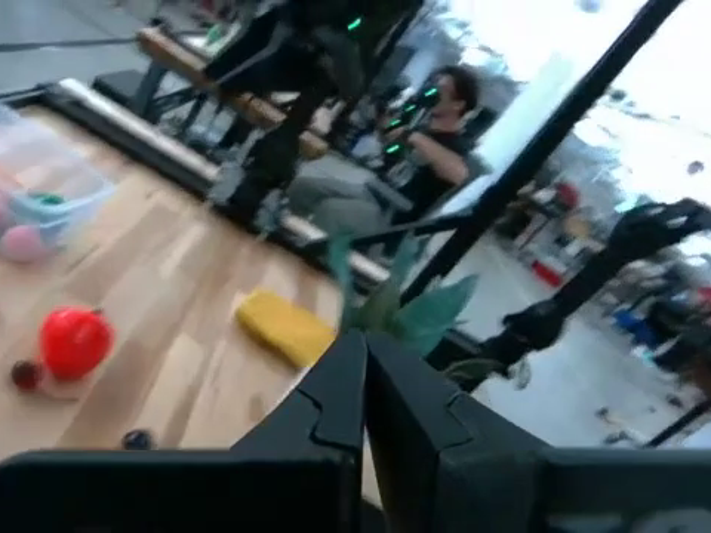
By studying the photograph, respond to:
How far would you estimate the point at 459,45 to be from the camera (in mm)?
4222

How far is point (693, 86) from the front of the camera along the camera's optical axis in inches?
149.25

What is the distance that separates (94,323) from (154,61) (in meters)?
1.537

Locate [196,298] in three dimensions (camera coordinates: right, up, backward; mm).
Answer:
(-200, -40, -591)

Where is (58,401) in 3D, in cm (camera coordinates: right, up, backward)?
(-24.2, -11.0, -37.2)

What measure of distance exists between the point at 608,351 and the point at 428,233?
5.362 meters

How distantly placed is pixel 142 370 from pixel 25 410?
0.112m

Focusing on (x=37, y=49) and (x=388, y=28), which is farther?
(x=37, y=49)

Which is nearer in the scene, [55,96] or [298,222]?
[55,96]

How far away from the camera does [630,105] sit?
13.694 ft

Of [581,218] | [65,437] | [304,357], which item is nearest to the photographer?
[65,437]

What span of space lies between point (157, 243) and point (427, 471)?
638 millimetres

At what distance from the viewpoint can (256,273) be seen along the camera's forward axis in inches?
29.09

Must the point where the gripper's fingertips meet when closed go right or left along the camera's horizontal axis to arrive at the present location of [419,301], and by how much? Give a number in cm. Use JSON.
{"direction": "right", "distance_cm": 6.1}

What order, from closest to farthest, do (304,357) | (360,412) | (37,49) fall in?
(360,412)
(304,357)
(37,49)

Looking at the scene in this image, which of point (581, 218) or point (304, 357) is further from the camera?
point (581, 218)

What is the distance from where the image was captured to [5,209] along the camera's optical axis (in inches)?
16.35

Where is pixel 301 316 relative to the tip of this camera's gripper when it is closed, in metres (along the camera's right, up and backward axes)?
(-0.082, -0.051, -0.571)

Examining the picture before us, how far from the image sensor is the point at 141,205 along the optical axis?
686 millimetres

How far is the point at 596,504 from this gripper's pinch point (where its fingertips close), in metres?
0.074

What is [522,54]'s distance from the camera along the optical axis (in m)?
4.201

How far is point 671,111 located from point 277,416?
15.882ft

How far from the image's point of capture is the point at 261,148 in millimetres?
784

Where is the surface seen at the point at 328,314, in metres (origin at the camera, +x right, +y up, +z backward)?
(-0.046, -0.078, -0.773)

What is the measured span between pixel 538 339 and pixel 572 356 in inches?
183.23

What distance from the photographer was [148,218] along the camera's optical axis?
2.202ft

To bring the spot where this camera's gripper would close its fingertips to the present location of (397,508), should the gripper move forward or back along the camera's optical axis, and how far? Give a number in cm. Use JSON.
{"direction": "back", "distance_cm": 3.3}
